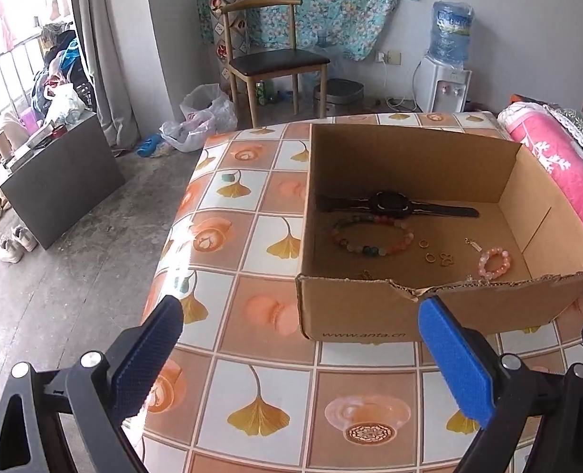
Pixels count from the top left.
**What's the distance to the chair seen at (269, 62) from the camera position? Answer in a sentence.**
It's 112.6 cm away.

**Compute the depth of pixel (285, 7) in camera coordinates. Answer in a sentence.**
The camera is 135.2 cm from pixel (285, 7).

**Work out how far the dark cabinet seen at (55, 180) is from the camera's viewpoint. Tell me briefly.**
Maybe 91.6 cm.

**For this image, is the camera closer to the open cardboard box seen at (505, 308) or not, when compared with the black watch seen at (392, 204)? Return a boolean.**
true

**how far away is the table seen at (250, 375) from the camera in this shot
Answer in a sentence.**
It's roughly 24.7 cm from the lens.

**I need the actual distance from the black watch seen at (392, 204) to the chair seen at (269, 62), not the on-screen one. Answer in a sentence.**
It comes to 108.6 cm.

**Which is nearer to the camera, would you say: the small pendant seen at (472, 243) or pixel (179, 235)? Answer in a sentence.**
The small pendant seen at (472, 243) is in front.

